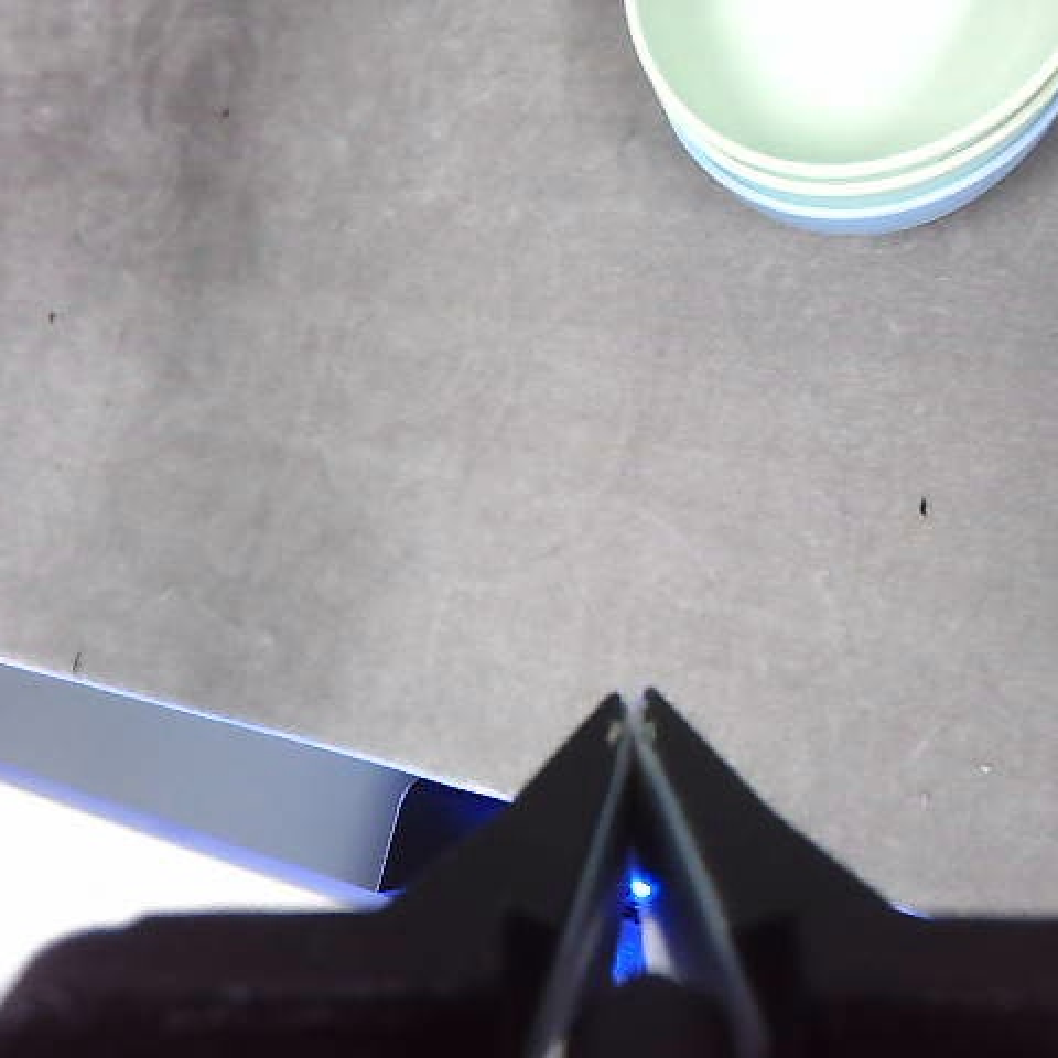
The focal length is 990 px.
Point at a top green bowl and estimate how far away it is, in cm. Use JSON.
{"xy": [821, 89], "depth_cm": 36.2}
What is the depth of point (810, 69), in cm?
36.4
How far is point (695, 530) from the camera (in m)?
0.356
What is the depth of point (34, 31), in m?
0.484
